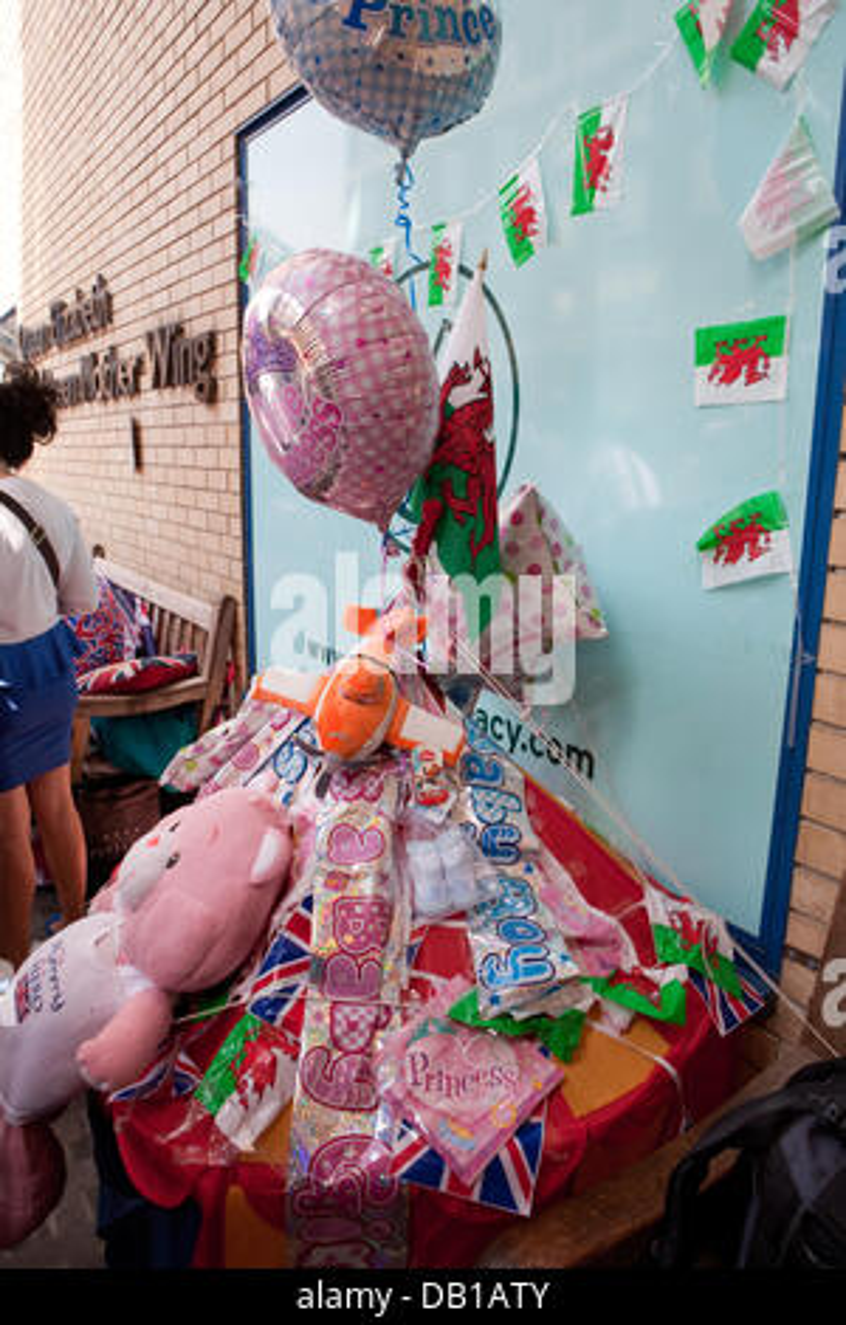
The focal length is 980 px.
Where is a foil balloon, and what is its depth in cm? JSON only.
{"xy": [339, 381], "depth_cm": 146.0}
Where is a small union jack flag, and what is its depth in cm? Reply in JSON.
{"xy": [492, 1179], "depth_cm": 128.0}
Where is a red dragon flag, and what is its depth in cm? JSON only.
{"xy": [463, 469], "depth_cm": 159.8}
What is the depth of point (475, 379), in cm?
160.4
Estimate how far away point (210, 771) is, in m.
1.902
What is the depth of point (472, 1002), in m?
1.420
